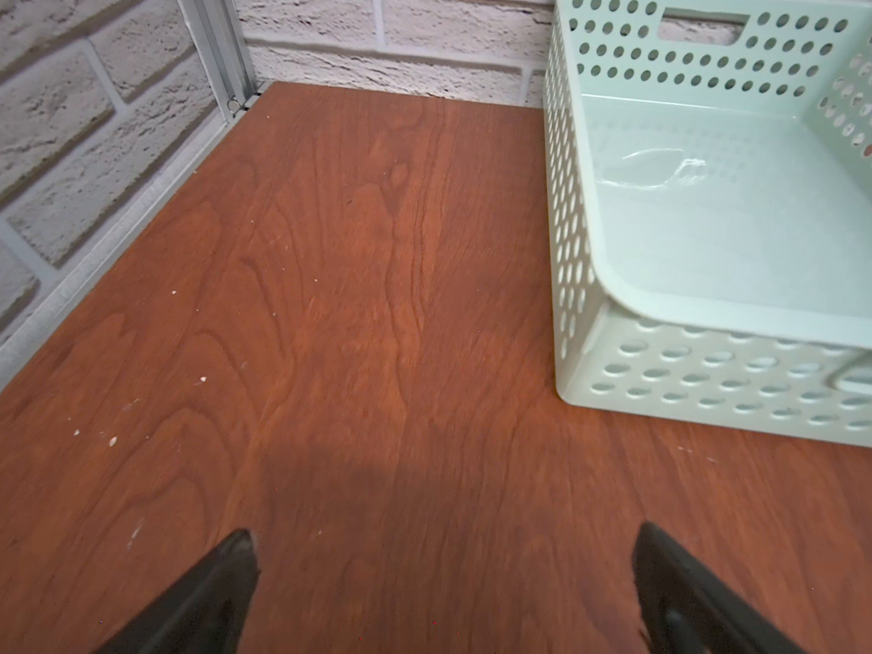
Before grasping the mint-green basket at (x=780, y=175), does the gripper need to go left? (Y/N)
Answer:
N
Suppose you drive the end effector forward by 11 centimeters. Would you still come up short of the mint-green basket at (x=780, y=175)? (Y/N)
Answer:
Y
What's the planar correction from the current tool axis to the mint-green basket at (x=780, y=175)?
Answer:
right 25.4 centimeters, then up 4.3 centimeters
